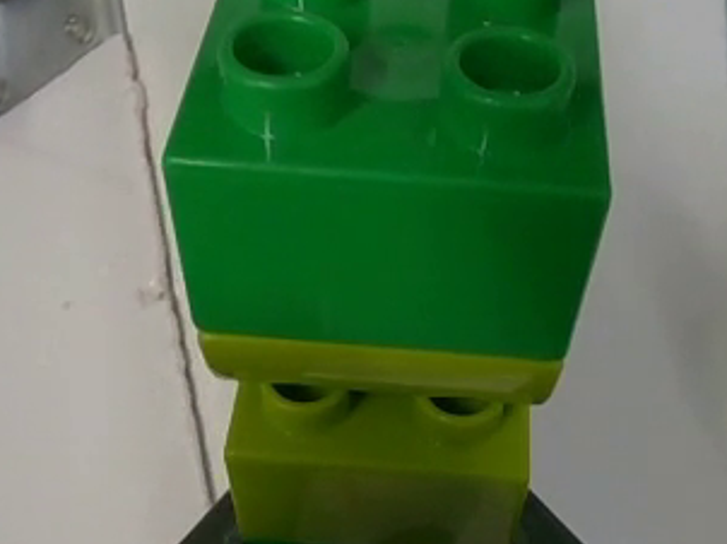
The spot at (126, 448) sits 38.7cm from the camera.
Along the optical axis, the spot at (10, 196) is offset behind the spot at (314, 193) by 38.9cm.
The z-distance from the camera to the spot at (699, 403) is 26.7cm.
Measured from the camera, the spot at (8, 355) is 43.9cm away.
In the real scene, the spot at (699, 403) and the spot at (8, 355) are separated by 31.1cm, point to point.
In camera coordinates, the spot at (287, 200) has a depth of 6.9cm.
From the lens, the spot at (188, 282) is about 7.7cm away.
